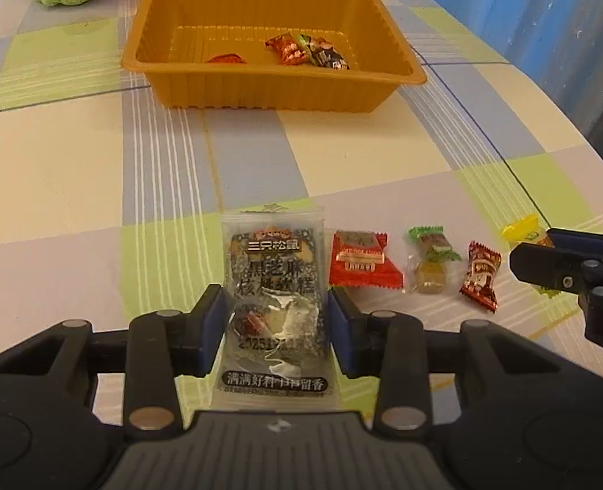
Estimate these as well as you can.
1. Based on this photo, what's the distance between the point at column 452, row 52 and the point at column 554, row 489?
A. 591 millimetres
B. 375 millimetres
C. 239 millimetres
A. 591 millimetres
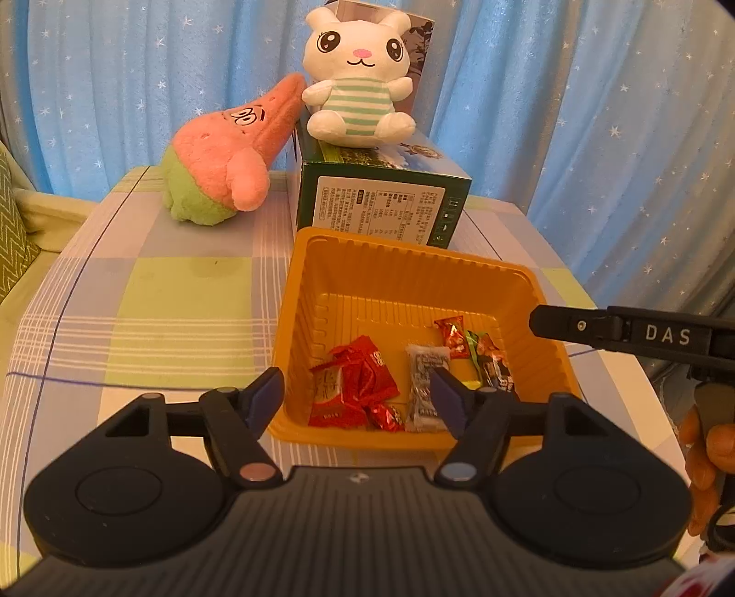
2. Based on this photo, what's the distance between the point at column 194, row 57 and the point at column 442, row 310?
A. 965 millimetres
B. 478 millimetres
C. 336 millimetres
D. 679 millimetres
D. 679 millimetres
